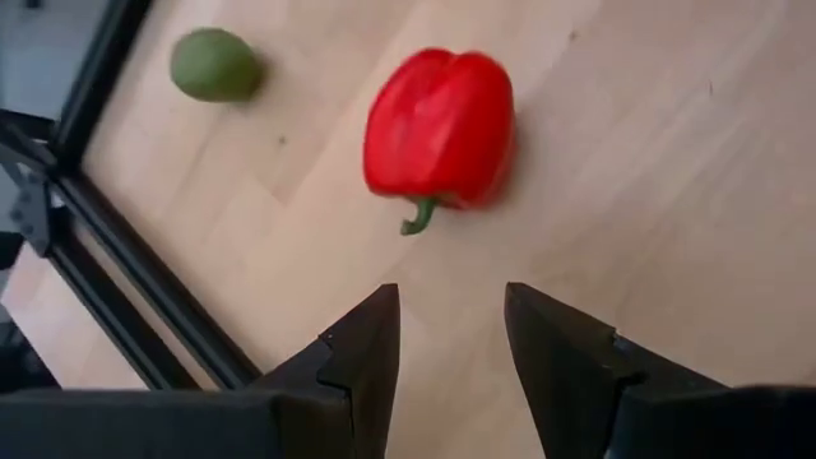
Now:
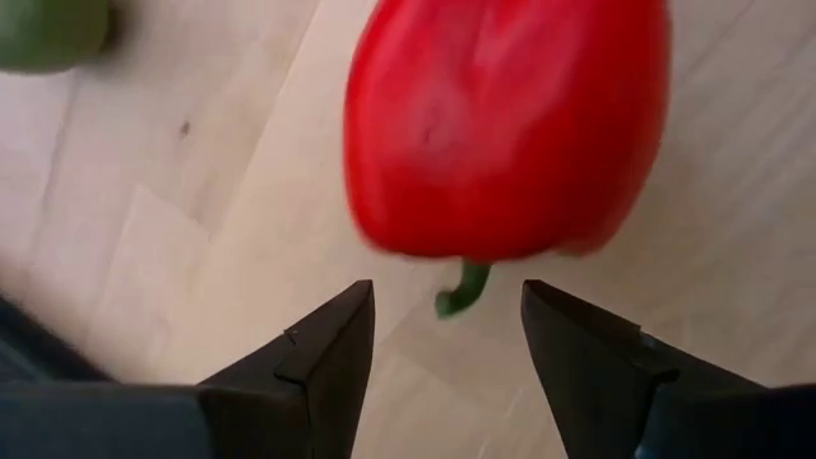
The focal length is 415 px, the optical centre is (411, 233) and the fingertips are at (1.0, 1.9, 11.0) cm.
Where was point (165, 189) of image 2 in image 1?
[262, 175]
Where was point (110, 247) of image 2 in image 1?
[219, 211]
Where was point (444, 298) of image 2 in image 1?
[405, 225]
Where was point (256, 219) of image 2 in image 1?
[314, 197]
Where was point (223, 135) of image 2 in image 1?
[303, 145]
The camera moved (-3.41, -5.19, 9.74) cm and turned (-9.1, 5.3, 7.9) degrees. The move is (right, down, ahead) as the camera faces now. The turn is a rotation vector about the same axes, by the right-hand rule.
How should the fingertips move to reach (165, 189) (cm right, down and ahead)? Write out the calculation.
Match in image 1: (262, 175)
Lens distortion: small
With the camera's turn undone = (262, 175) rotated by (9.1, -5.3, -7.9) degrees = (199, 128)
Disparity in y = 128 - 189 = -61 px
Pixels from centre = 128 - 233 = -105 px
Depth = (focal length · move down - pixels from centre · move ahead) / disparity = (415 · (-5.19) - (-105) · 9.74) / (-61) = (-2153.85 - (-1022.7)) / (-61) = -1131.15 / (-61) = 18.5 cm
Right of the camera = (x - centre x) · depth / focal length = (165 - 411) · 18.5 / 415 = -11.0 cm
Down from the camera = (y - centre y) · depth / focal length = (189 - 233) · 18.5 / 415 = -2.0 cm
From the fingertips = (right, down, depth) - fingertips = (-11.0, -2.0, 18.5) - (1.0, 1.9, 11.0) = (-12.0, -3.9, 7.5) cm
Is that point where the fingertips would close? no
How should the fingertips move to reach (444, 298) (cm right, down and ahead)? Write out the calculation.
Match in image 1: (405, 225)
Lens distortion: small
With the camera's turn undone = (405, 225) rotated by (9.1, -5.3, -7.9) degrees = (360, 162)
Disparity in y = 162 - 298 = -136 px
Pixels from centre = 162 - 233 = -71 px
Depth = (focal length · move down - pixels from centre · move ahead) / disparity = (415 · (-5.19) - (-71) · 9.74) / (-136) = (-2153.85 - (-691.54)) / (-136) = -1462.31 / (-136) = 10.8 cm
Right of the camera = (x - centre x) · depth / focal length = (444 - 411) · 10.8 / 415 = 0.9 cm
Down from the camera = (y - centre y) · depth / focal length = (298 - 233) · 10.8 / 415 = 1.7 cm
From the fingertips = (right, down, depth) - fingertips = (0.9, 1.7, 10.8) - (1.0, 1.9, 11.0) = (-0.1, -0.2, -0.2) cm
Is that point where the fingertips would close? yes
